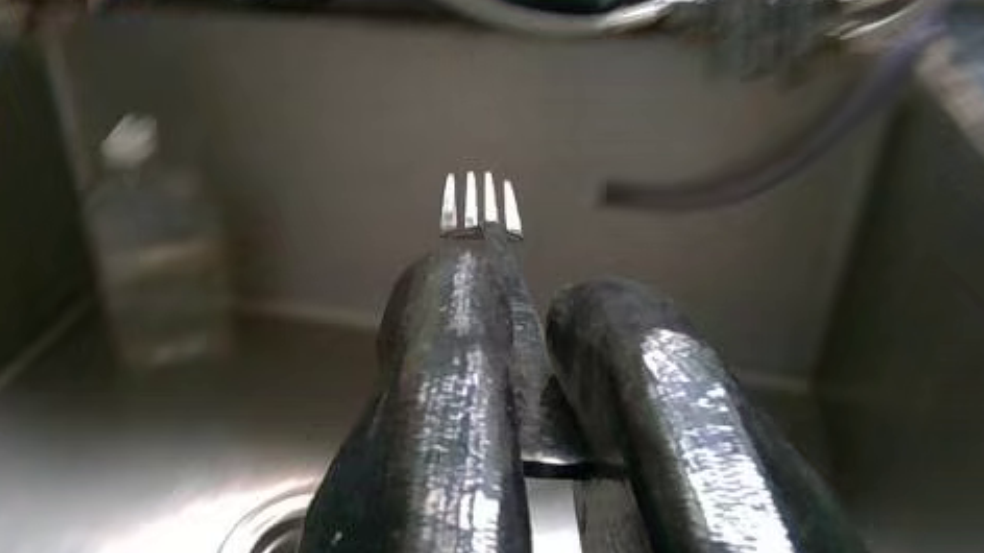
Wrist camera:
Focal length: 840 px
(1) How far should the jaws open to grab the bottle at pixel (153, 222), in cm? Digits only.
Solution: 7.9
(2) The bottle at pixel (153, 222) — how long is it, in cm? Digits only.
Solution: 16.5
